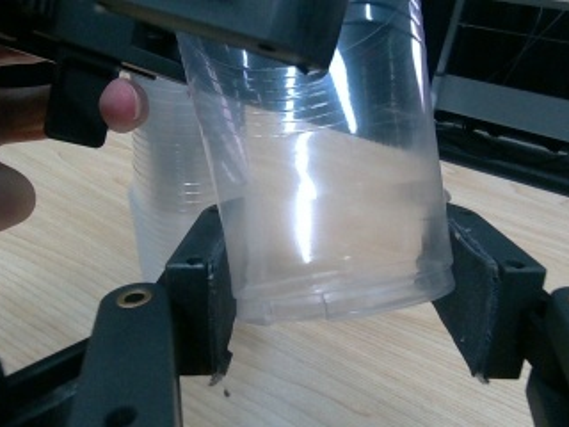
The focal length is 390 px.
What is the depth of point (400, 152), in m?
0.079
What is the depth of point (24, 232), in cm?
31.8
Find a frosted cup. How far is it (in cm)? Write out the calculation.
Pixel: (320, 150)
Endpoints: (216, 185), (435, 144)
Size in pixels = √((435 − 216)² + (185 − 144)²) = 223 px
Real size ≈ 4.8 cm
Depth = focal length × real size / size in pixels = 390 × 4.8 / 223 = 8.4 cm
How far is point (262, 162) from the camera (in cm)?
7.8
